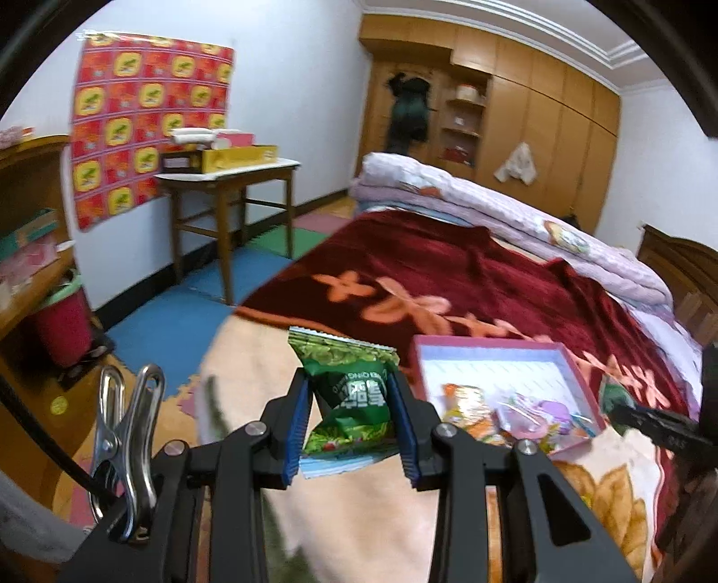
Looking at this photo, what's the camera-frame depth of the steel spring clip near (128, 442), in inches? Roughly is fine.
2 inches
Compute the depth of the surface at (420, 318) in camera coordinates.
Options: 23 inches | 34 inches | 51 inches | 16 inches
16 inches
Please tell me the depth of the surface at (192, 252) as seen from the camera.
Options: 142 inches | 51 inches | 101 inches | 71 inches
51 inches
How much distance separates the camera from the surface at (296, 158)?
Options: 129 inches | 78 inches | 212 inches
78 inches
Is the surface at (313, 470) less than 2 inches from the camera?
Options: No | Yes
No
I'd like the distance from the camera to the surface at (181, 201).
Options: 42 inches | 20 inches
42 inches
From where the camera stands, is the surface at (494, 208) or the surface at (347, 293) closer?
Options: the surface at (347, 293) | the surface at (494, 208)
the surface at (347, 293)
